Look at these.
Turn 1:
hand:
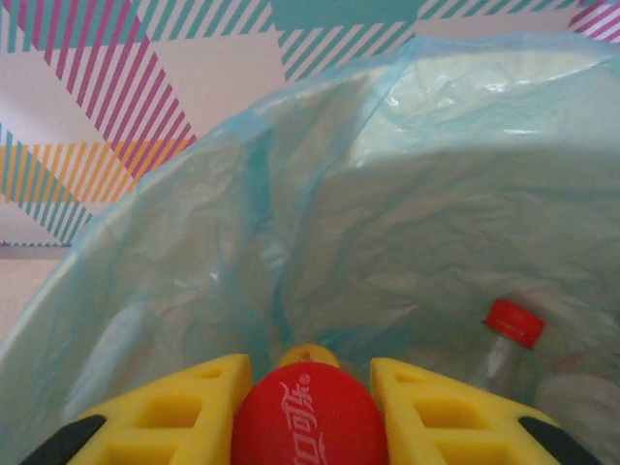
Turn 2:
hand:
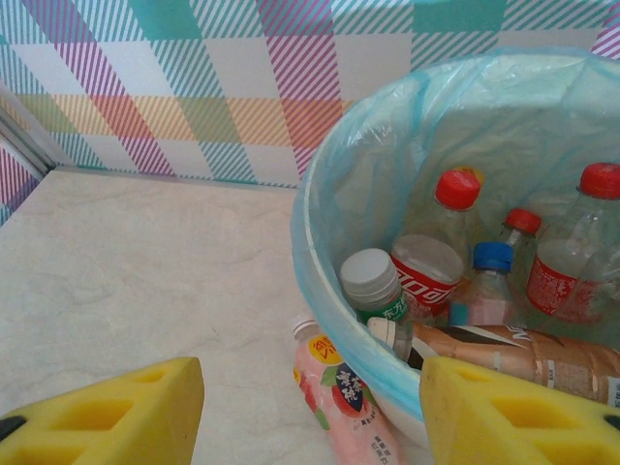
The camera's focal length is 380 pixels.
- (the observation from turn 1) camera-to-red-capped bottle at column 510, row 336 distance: 8.8in
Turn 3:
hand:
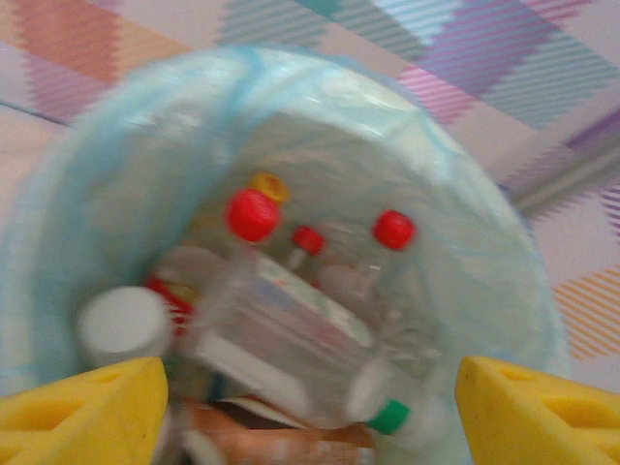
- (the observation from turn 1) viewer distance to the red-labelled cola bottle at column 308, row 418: 2.8in
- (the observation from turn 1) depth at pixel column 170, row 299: 4.7in
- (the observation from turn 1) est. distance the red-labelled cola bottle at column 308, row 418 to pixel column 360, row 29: 9.2in
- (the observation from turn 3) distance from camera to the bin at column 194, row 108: 7.6in
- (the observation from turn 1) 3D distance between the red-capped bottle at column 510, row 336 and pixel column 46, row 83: 14.7in
